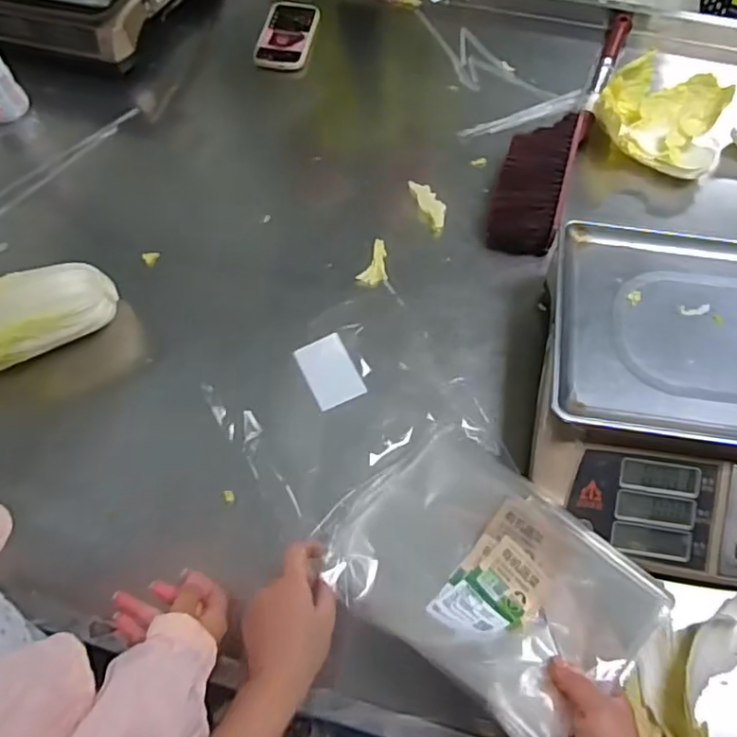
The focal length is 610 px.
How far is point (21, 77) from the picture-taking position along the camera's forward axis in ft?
3.19

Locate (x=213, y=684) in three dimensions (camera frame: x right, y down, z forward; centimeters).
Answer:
(-12.0, 25.1, 50.9)

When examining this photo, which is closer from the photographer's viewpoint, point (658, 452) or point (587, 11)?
point (658, 452)

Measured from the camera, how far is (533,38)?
0.97 meters

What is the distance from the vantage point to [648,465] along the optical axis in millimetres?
547

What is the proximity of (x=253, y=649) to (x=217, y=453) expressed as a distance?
0.22m

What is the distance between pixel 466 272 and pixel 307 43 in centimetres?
50.9

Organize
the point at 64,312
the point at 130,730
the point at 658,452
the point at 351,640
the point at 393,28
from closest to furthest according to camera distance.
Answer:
the point at 130,730
the point at 658,452
the point at 351,640
the point at 64,312
the point at 393,28

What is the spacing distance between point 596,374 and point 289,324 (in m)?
0.36

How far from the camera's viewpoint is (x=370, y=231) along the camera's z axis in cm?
79.8

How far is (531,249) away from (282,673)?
540 millimetres

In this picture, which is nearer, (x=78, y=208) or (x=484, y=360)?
(x=484, y=360)

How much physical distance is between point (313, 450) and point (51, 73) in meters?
0.80

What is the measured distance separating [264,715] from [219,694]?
71 mm

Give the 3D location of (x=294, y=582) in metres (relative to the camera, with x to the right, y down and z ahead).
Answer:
(-0.057, 0.174, 0.512)

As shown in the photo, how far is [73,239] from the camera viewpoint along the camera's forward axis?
2.953 feet

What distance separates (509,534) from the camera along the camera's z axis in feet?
1.75

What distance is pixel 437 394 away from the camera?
2.197 ft

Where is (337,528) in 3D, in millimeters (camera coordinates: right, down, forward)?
(-26, 147, 573)

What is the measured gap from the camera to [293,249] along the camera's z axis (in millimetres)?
791

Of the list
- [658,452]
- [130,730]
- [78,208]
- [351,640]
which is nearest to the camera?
[130,730]

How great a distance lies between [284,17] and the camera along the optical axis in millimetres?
1013

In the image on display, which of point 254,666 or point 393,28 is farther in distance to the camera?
point 393,28
